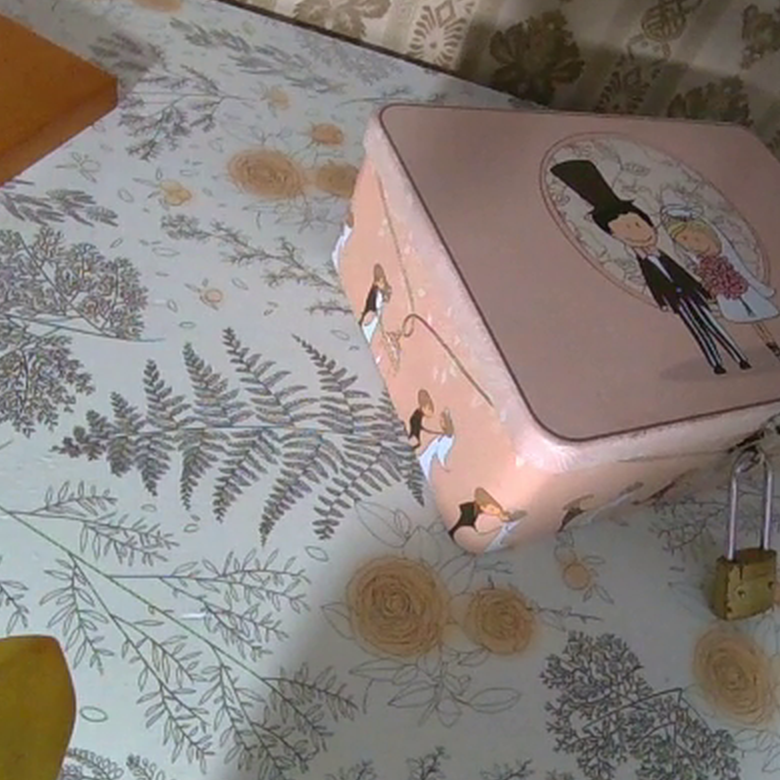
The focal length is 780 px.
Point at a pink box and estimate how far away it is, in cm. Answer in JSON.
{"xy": [603, 303], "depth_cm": 30.3}
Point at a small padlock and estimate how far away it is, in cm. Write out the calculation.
Position in the image: (745, 581)
Edges: (740, 618), (757, 449)
Apparent size = √((757 - 740)² + (618 - 449)²) = 170 px
Real size ≈ 7.3 cm
Depth = focal length · real size / apparent size = 780 · 7.3 / 170 = 33.5 cm
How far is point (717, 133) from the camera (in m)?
0.426
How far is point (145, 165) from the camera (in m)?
0.384
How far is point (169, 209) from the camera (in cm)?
37.2
